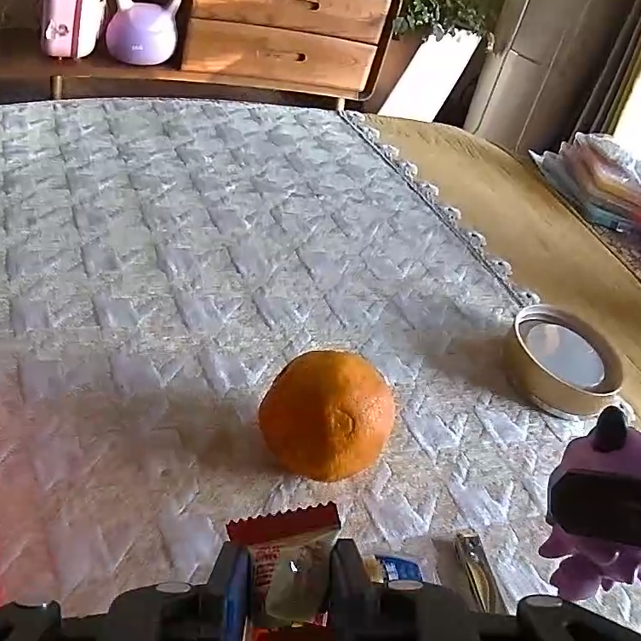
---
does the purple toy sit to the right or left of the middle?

Right.

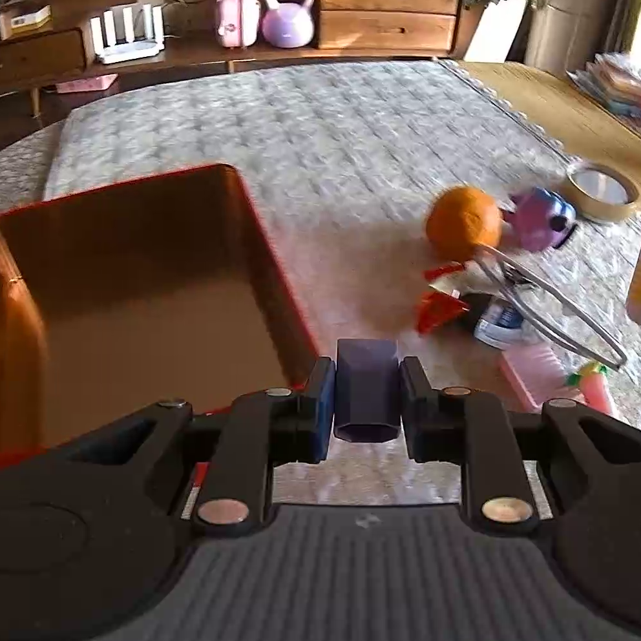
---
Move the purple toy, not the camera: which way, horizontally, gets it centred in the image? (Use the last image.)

Left.

